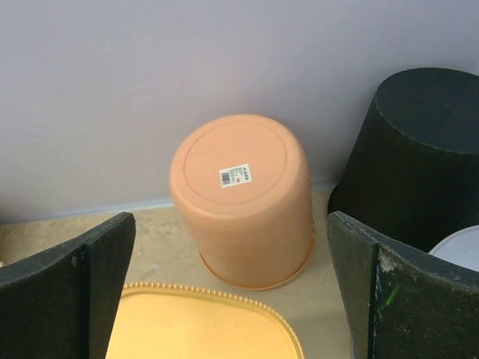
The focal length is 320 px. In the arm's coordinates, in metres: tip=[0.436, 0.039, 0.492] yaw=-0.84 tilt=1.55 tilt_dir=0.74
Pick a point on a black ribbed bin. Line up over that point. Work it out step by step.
Black ribbed bin: at (444, 132)
Going straight down, the gripper lands at: (275, 331)
Gap right in the image ≈ 0.225 m
Gap up in the image ≈ 0.208 m
Image right, in the arm's axes = (cos(yaw), sin(yaw)) = (cos(-0.84), sin(-0.84)) = (0.667, -0.745)
Image up, in the arm's axes = (-sin(yaw), cos(yaw)) = (0.745, 0.667)
Move = gap right · image right + gap up · image up = 0.225 · (0.667, -0.745) + 0.208 · (0.745, 0.667) = (0.305, -0.029) m
Target = tip + move = (0.436, 0.039) + (0.305, -0.029) = (0.741, 0.010) m
Distance to move = √(0.305² + (-0.029)²) = 0.306 m
Already lined up (within 0.02 m)? 0.306 ≥ 0.02, so no
